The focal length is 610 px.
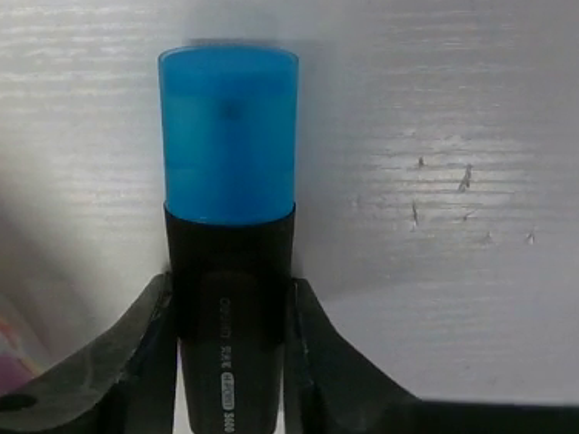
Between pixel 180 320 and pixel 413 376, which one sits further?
pixel 413 376

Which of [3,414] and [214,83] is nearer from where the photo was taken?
[3,414]

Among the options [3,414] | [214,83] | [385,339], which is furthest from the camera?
[385,339]

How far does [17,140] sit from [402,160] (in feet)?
0.27

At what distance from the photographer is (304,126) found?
0.13m

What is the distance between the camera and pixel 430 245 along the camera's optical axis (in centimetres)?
14.3

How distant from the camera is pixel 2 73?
4.70 inches

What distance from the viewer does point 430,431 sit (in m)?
0.03

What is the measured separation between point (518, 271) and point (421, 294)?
0.02 metres

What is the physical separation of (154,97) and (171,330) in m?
0.05

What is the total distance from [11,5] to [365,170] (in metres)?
0.08

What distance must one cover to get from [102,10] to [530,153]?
0.09 metres

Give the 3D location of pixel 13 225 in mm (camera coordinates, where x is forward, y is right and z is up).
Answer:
(138, -65, -2)

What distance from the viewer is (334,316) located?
0.15 meters

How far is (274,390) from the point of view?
0.486 feet

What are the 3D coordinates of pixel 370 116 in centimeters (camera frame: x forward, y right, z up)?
(12.6, 1.7, 2.1)

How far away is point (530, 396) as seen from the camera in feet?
0.55

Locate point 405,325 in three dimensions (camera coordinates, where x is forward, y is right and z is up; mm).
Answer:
(155, 29, -27)

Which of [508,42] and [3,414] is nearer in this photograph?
[3,414]

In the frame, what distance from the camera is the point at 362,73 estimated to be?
12.1cm

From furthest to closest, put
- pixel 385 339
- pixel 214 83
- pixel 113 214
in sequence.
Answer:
1. pixel 385 339
2. pixel 113 214
3. pixel 214 83

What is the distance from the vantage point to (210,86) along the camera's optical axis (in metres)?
0.11

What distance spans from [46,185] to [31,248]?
0.02m
